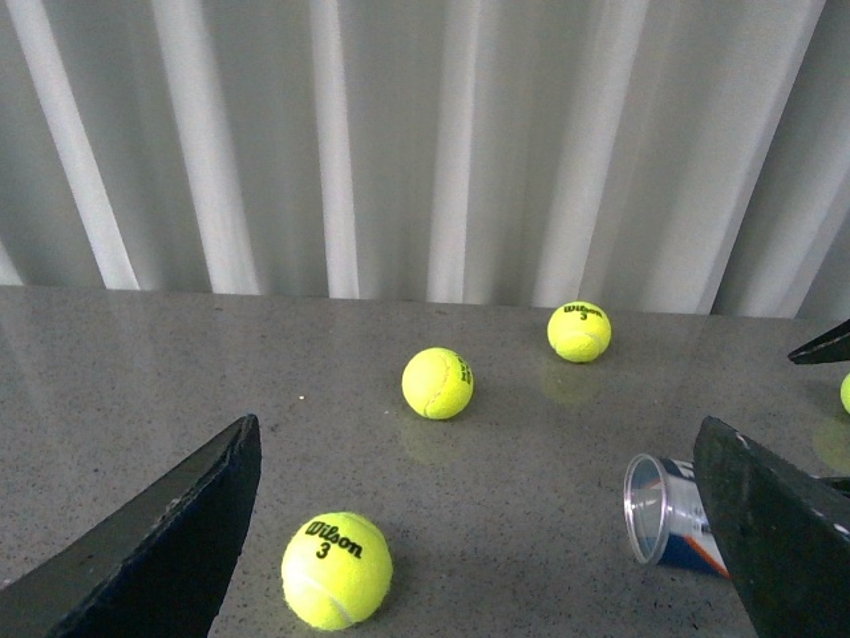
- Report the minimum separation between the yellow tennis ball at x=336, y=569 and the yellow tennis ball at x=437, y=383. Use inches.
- 6 inches
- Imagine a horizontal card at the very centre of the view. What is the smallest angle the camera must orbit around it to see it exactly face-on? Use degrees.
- 60°
